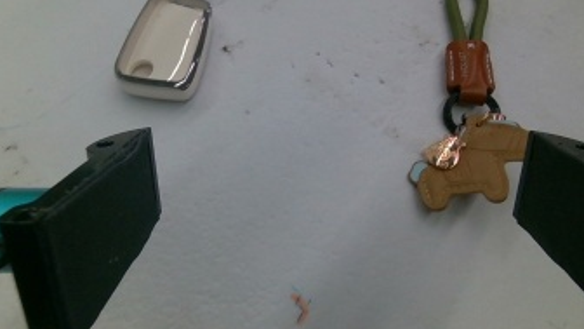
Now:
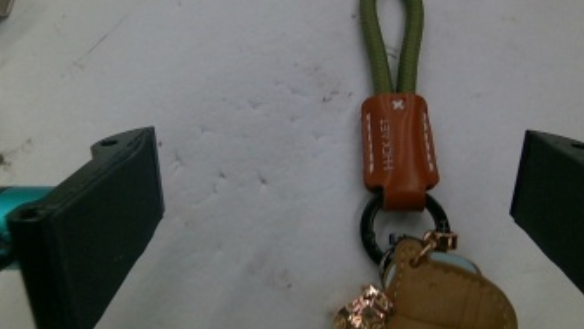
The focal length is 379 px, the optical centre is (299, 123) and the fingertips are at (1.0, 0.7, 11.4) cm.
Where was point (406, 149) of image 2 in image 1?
[476, 70]
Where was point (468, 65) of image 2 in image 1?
[516, 38]
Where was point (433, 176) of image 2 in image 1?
[492, 85]
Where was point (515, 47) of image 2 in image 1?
[550, 32]
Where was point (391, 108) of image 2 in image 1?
[466, 47]
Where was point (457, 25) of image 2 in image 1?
[510, 15]
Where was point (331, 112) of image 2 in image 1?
[424, 52]
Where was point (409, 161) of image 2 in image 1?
[477, 74]
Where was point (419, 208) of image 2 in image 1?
[481, 103]
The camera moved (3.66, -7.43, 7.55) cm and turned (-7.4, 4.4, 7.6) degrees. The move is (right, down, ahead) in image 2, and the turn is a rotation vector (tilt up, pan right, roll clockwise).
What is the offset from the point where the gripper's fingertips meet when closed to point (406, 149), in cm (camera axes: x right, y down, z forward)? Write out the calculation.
In image 1: (476, 70)
Lens distortion: small
With the camera's turn undone = (476, 70) rotated by (7.4, -4.4, -7.6) degrees = (435, 0)
Shift in y = 0 − 149 = -149 px
Pixels from centre = 0 − 123 = -123 px
Depth = (focal length × move down − pixels from centre × move ahead) ÷ shift = (379 × (-7.43) − (-123) × 7.55) ÷ (-149) = (-2815.97 − (-928.65)) ÷ (-149) = -1887.32 ÷ (-149) = 12.7 cm
Right of the camera = (x − centre x) × depth ÷ focal length = (406 − 299) × 12.7 ÷ 379 = 3.6 cm
Down from the camera = (y − centre y) × depth ÷ focal length = (149 − 123) × 12.7 ÷ 379 = 0.9 cm
Offset = (right, down, depth) − fingertips = (3.6, 0.9, 12.7) − (1.0, 0.7, 11.4) = (2.6, 0.2, 1.3) cm
Between the fingers? maybe
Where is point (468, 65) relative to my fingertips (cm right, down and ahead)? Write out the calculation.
In image 1: (516, 38)
Lens distortion: small
With the camera's turn undone = (516, 38) rotated by (7.4, -4.4, -7.6) degrees = (471, -37)
Shift in y = -37 − 65 = -102 px
Pixels from centre = -37 − 123 = -160 px
Depth = (focal length × move down − pixels from centre × move ahead) ÷ shift = (379 × (-7.43) − (-160) × 7.55) ÷ (-102) = (-2815.97 − (-1208)) ÷ (-102) = -1607.97 ÷ (-102) = 15.8 cm
Right of the camera = (x − centre x) × depth ÷ focal length = (468 − 299) × 15.8 ÷ 379 = 7.0 cm
Down from the camera = (y − centre y) × depth ÷ focal length = (65 − 123) × 15.8 ÷ 379 = -2.4 cm
Offset = (right, down, depth) − fingertips = (7.0, -2.4, 15.8) − (1.0, 0.7, 11.4) = (6.0, -3.1, 4.4) cm
Between the fingers? no
